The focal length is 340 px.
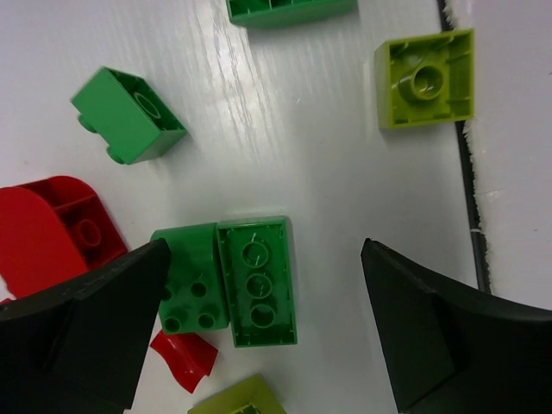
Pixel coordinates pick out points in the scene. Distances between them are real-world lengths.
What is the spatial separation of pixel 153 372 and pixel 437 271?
0.162 meters

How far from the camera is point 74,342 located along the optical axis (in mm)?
83

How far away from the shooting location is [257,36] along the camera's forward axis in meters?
0.144

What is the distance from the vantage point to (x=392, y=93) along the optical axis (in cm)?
13.8

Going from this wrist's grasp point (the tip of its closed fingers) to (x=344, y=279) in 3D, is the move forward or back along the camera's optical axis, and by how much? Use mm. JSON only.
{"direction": "forward", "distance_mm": 19}

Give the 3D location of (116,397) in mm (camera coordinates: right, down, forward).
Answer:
(-50, 59, 104)

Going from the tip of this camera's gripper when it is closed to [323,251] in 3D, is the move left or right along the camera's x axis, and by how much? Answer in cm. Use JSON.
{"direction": "right", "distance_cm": 2.9}

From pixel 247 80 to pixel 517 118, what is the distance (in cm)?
11.7

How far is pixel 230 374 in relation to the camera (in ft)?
0.609

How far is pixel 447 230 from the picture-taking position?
0.525 ft

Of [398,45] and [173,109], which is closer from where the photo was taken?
[398,45]

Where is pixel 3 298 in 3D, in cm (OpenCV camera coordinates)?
(-14.9, 4.9, 18.1)

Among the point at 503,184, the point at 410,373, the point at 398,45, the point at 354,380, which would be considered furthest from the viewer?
the point at 354,380

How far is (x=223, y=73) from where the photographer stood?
5.85 inches

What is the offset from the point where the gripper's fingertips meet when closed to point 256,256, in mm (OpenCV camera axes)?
(-4, 5, 10)

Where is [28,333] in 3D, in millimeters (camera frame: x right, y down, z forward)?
(-51, 26, 68)

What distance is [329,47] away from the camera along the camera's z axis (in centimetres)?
14.4

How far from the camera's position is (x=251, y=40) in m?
0.145

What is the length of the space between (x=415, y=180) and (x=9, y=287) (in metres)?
0.186

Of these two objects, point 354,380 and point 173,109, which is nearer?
point 173,109

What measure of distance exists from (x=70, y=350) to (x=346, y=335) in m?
0.132

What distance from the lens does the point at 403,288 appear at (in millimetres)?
103

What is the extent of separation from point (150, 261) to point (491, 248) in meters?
0.152

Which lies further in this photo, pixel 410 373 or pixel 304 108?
pixel 304 108

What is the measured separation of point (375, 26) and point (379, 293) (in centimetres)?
11.0

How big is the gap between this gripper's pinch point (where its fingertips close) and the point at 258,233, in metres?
0.011

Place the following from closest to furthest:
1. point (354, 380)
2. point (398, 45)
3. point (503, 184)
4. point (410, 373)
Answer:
point (410, 373)
point (398, 45)
point (503, 184)
point (354, 380)
